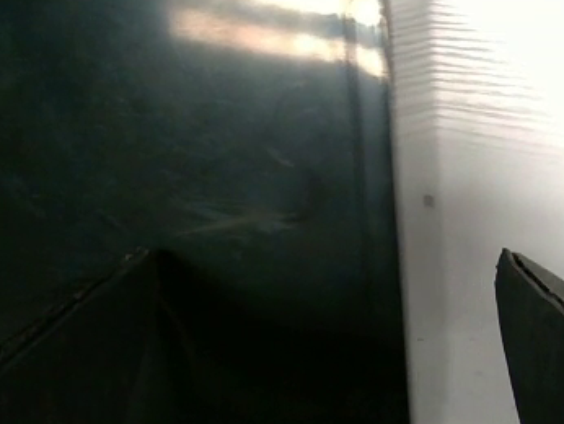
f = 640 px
The point at (392,310) — depth? Measure in centimeters. Answer: 14.0
From the camera's viewpoint, is the point at (556,346) closer in than the point at (176,41)? Answer: yep
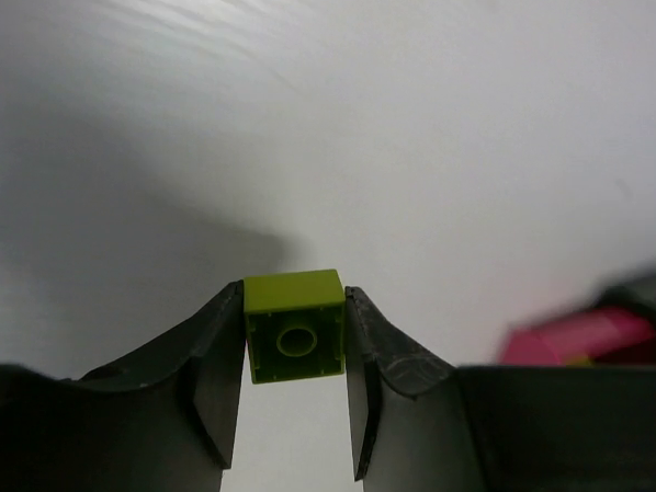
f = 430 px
The point at (335,18) — depth? Measure in centimeters. Answer: 13.1
From the camera's viewpoint, is the point at (620,205) closer in than the point at (142,91)? Answer: nope
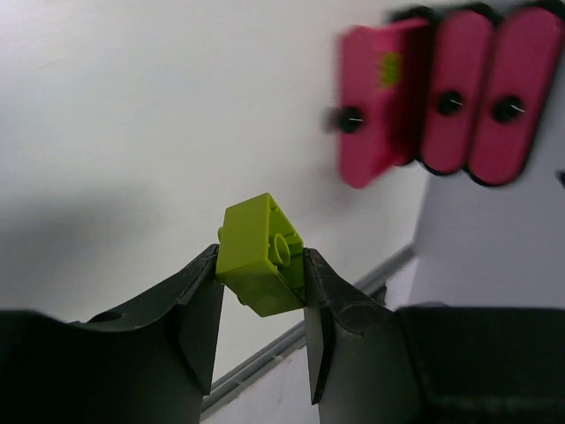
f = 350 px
The point at (39,213) — depth? Measure in centimeters. Answer: 19.2
From the camera's viewpoint, is the point at (512,195) closer in than the point at (183,318)? Answer: nope
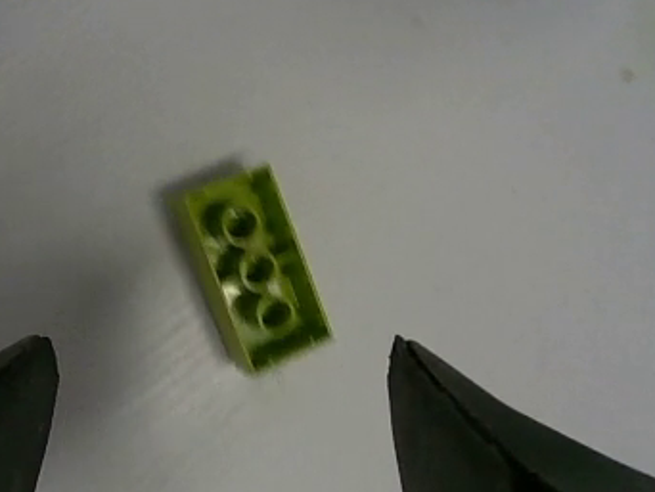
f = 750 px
The point at (322,113) — depth? Measure in centimeters. Answer: 27.3
From the camera's viewpoint, is the point at (18,447) closer in than the point at (135,64)? Answer: yep
